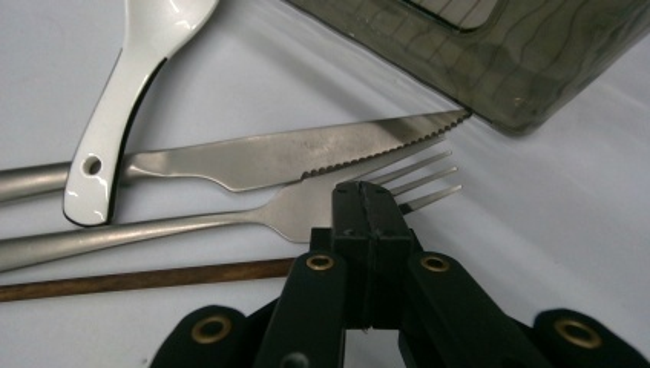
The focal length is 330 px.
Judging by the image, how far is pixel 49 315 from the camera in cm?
10.5

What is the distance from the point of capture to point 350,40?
14.4 centimetres

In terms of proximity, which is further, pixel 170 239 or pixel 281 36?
pixel 281 36

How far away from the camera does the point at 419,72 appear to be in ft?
0.431

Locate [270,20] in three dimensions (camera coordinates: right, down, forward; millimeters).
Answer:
(-24, -73, 149)

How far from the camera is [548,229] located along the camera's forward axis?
0.373 ft

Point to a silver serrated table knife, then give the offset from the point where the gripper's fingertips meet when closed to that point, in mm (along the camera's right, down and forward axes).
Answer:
(307, 154), offset (-15, -18, 11)

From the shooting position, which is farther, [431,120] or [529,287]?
[431,120]

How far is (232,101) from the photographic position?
13.4 cm

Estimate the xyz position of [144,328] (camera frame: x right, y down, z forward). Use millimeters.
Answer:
(-56, 45, 103)

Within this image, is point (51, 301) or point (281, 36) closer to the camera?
point (51, 301)

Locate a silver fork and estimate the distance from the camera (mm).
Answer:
[230, 218], 114 mm

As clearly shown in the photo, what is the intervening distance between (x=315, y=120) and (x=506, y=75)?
68mm

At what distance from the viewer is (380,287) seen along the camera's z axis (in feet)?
0.236

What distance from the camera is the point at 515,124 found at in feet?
0.401

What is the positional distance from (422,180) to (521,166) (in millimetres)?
38

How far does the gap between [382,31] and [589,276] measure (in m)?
0.111

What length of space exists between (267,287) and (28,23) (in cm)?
16.2

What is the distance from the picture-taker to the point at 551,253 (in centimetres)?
11.1
